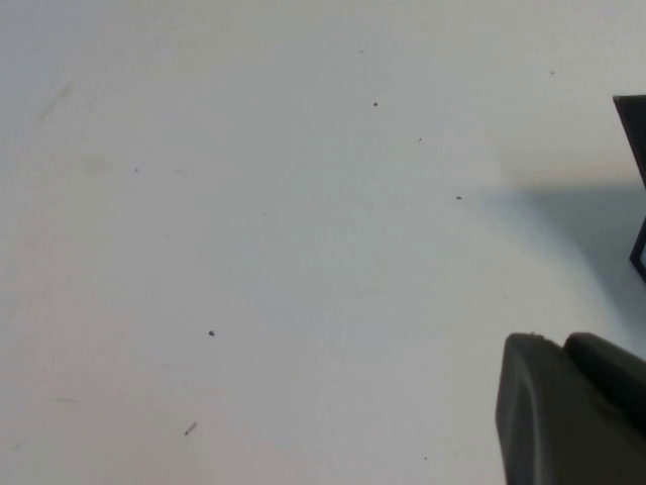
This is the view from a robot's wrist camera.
which farther the point at x=92, y=223 vs the point at x=172, y=441 - the point at x=92, y=223
depth of the point at x=154, y=299 - 29 cm
measured distance the point at x=154, y=299 to the point at x=21, y=320 - 6 cm
the point at x=248, y=331 distance from the point at x=92, y=223 - 12 cm
the point at x=21, y=320 camera range - 28 cm
the point at x=552, y=123 depth value - 36 cm
the point at x=248, y=331 depth estimate - 27 cm
depth of the point at x=193, y=151 - 36 cm
